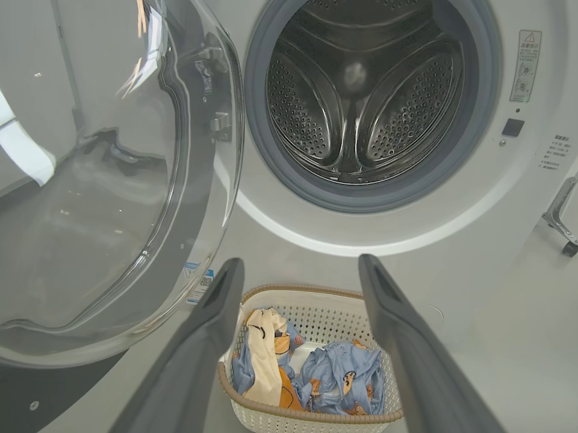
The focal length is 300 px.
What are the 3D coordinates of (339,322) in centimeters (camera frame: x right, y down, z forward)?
(9.5, 20.4, 56.0)

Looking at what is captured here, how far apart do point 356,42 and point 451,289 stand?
1.726 feet

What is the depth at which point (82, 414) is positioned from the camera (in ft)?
1.460

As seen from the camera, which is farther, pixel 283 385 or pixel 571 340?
pixel 571 340

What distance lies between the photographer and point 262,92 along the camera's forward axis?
40.9 cm

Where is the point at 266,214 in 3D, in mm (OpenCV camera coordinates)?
(-39, -2, 502)

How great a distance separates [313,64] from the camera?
66.6 cm

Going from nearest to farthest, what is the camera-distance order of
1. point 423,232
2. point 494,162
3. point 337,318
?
point 494,162 < point 423,232 < point 337,318

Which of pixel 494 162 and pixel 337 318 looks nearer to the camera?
pixel 494 162

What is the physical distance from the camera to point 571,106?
0.349 meters

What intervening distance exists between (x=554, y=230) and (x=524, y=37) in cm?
111.7

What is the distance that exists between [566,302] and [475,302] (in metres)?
0.498

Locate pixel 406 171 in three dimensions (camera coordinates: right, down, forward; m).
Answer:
(0.179, -0.069, 0.456)

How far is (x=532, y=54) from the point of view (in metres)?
0.338

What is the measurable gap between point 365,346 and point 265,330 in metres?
0.202

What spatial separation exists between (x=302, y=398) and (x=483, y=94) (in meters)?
0.497

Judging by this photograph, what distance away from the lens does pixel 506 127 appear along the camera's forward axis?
389 mm

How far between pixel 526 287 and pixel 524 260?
14.6 centimetres

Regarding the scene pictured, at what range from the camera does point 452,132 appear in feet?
1.359

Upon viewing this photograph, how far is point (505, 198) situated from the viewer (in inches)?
16.49

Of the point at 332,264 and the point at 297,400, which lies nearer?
the point at 297,400

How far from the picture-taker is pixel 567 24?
30.9 cm

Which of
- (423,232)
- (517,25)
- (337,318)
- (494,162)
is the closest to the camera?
(517,25)
